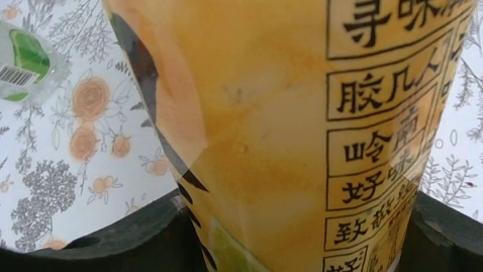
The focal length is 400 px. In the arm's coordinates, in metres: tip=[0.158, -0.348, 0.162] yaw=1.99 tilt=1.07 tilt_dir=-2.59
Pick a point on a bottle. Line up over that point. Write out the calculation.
Bottle: at (283, 78)
Spot straight below the gripper: (301, 169)
Offset right in the image ≈ 0.024 m (measured parallel to the ground, though from here the point appears left of the landing spot)
Offset up in the image ≈ 0.002 m
Image right, in the arm's axes = (cos(yaw), sin(yaw)) = (cos(1.99), sin(1.99)) = (-0.407, 0.913)
Image up, in the arm's axes = (-sin(yaw), cos(yaw)) = (-0.913, -0.407)
Move = offset right · image right + offset up · image up = 0.024 · (-0.407, 0.913) + 0.002 · (-0.913, -0.407) = (-0.012, 0.021) m
Goal = tip + move = (0.158, -0.348) + (-0.012, 0.021) = (0.146, -0.327) m
Distance to move = √((-0.012)² + 0.021²) = 0.024 m
Already lined up (within 0.02 m)? 0.024 ≥ 0.02, so no
